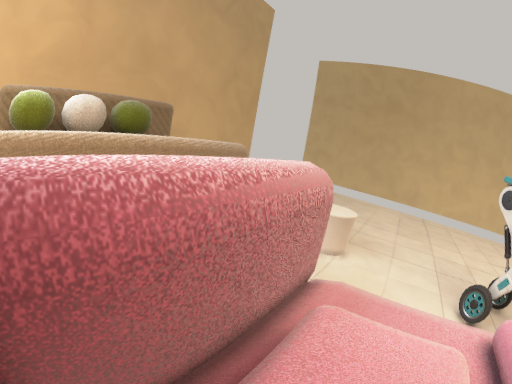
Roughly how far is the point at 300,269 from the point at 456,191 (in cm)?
485.2

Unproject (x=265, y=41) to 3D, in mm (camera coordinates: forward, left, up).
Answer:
(3111, -136, 2157)

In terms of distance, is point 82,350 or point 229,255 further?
point 229,255

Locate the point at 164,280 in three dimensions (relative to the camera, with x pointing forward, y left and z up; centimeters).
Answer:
(18.4, 7.4, -7.2)

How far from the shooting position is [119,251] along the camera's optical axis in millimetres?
149

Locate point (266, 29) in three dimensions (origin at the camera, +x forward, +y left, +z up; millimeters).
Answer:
(3047, -151, 2338)

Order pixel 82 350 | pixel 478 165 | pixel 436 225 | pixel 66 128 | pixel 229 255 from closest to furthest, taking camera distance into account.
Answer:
pixel 82 350
pixel 229 255
pixel 66 128
pixel 436 225
pixel 478 165

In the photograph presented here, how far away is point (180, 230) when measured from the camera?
195mm

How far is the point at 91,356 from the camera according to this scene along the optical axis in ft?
0.433

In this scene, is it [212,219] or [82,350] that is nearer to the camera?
[82,350]

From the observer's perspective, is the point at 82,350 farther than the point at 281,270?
No

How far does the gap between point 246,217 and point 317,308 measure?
164mm

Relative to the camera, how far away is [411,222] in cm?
285.8

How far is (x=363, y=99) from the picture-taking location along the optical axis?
4.524 meters

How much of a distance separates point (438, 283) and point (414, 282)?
22.1 cm

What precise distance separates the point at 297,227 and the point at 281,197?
0.262 ft

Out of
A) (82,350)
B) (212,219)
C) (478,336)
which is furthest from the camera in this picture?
(478,336)

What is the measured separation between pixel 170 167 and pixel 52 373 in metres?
0.207

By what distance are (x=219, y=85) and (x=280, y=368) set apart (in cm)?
291.6

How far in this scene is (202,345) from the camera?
25.4 cm

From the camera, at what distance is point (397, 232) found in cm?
230.7

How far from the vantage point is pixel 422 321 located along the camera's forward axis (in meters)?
0.369

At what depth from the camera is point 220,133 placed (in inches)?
116.15
